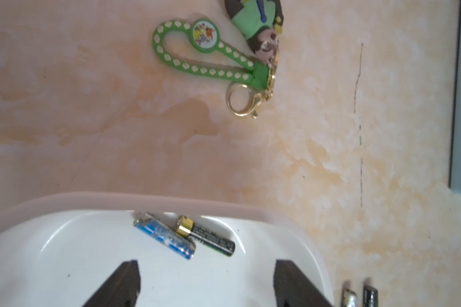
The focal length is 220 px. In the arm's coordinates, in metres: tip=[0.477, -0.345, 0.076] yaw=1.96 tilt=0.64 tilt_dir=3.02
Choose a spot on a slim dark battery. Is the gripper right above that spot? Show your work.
Slim dark battery: at (188, 229)
Where the gripper would land: (178, 237)
Offset right in the picture ≈ 0.007 m
Offset up in the picture ≈ 0.004 m
Picture right, in the arm's axes = (cos(yaw), sin(yaw)) = (cos(1.96), sin(1.96)) = (-0.379, 0.925)
Picture up, in the arm's axes = (-sin(yaw), cos(yaw)) = (-0.925, -0.379)
Move = offset right × picture right + offset up × picture up = 0.007 × (-0.379, 0.925) + 0.004 × (-0.925, -0.379) = (-0.006, 0.005) m
Goal = tip + move = (0.477, -0.345) + (-0.006, 0.005) = (0.471, -0.340) m
Distance to move = √((-0.006)² + 0.005²) = 0.008 m
Lined up (within 0.02 m)? 0.008 < 0.02, so yes
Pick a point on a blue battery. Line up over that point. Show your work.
Blue battery: at (146, 222)
Where the gripper would land: (178, 237)
Offset right in the picture ≈ -0.020 m
Offset up in the picture ≈ 0.010 m
Picture right, in the arm's axes = (cos(yaw), sin(yaw)) = (cos(1.96), sin(1.96)) = (-0.379, 0.925)
Picture up, in the arm's axes = (-sin(yaw), cos(yaw)) = (-0.925, -0.379)
Move = offset right × picture right + offset up × picture up = -0.020 × (-0.379, 0.925) + 0.010 × (-0.925, -0.379) = (-0.002, -0.022) m
Goal = tip + move = (0.477, -0.345) + (-0.002, -0.022) = (0.475, -0.367) m
Distance to move = √((-0.002)² + (-0.022)²) = 0.022 m
Lined up to begin with (within 0.02 m)? 0.022 ≥ 0.02, so no
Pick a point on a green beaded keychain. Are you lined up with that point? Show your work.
Green beaded keychain: at (254, 77)
Where the gripper would land: (178, 237)
Offset right in the picture ≈ 0.058 m
Offset up in the picture ≈ 0.105 m
Picture right, in the arm's axes = (cos(yaw), sin(yaw)) = (cos(1.96), sin(1.96)) = (-0.379, 0.925)
Picture up, in the arm's axes = (-sin(yaw), cos(yaw)) = (-0.925, -0.379)
Move = offset right × picture right + offset up × picture up = 0.058 × (-0.379, 0.925) + 0.105 × (-0.925, -0.379) = (-0.119, 0.014) m
Goal = tip + move = (0.477, -0.345) + (-0.119, 0.014) = (0.358, -0.331) m
Distance to move = √((-0.119)² + 0.014²) = 0.120 m
Lined up (within 0.02 m)? 0.120 ≥ 0.02, so no
